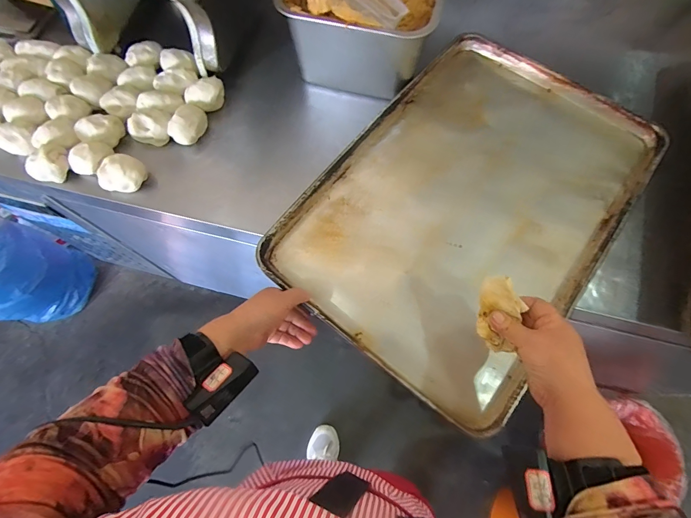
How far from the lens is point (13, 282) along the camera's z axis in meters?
1.03

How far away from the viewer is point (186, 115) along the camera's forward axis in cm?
59.7

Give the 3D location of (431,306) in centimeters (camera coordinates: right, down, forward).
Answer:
(12.3, 6.8, 49.9)

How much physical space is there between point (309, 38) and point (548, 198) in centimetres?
48.3

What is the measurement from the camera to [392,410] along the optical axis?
1.19 metres

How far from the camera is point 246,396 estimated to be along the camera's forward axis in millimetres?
1174

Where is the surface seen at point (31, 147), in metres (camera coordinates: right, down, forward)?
(-0.548, -0.194, 0.603)

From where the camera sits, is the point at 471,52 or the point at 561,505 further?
the point at 471,52

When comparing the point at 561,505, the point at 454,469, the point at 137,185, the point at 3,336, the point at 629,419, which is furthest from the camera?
the point at 3,336

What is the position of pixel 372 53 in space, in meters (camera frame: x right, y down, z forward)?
(0.048, -0.365, 0.613)

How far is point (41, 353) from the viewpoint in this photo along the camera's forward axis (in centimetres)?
127.3

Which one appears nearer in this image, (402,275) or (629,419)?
(402,275)

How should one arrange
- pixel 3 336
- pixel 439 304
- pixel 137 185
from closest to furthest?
1. pixel 439 304
2. pixel 137 185
3. pixel 3 336

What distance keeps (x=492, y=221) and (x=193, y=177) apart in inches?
20.69

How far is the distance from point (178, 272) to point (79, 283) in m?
0.38

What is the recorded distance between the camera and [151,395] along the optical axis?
0.33 meters

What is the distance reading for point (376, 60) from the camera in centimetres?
62.2

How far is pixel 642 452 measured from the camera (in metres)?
0.96

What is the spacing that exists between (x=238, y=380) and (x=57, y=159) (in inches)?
20.32

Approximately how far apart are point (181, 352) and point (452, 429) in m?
1.05

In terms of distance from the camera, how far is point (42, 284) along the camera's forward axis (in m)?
1.10

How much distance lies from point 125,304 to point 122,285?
7.4 centimetres

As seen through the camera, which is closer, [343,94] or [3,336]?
[343,94]
